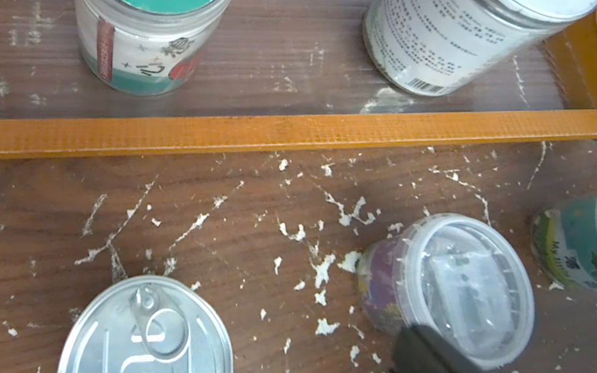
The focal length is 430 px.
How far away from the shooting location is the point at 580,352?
1.196ft

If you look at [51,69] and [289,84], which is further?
[289,84]

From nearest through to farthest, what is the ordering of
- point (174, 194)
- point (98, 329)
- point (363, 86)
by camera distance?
1. point (98, 329)
2. point (174, 194)
3. point (363, 86)

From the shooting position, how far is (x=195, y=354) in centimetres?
19.7

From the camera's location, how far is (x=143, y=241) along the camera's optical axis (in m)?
0.253

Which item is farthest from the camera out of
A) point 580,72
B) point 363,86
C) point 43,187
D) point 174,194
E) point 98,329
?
point 580,72

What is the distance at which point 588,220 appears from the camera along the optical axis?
0.330m

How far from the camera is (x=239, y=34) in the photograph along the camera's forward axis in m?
0.302

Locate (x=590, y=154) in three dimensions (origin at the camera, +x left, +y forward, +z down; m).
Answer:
(-0.220, 0.414, -0.030)

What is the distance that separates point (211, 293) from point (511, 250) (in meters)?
0.160

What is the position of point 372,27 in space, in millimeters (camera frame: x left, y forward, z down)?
(-50, 318, -106)

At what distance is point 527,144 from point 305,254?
8.12 inches

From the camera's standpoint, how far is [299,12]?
326mm

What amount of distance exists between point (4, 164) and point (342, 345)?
22.7cm

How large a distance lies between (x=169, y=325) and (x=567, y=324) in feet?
0.930

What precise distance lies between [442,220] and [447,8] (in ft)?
0.361

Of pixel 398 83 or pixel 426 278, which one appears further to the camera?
pixel 398 83

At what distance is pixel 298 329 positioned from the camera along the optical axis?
284 millimetres

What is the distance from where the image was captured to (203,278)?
26.5cm

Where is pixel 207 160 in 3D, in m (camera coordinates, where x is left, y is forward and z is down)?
(0.059, 0.279, -0.015)

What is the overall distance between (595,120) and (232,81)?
0.274m

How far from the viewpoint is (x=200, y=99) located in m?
0.280

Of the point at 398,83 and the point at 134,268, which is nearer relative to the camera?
the point at 134,268
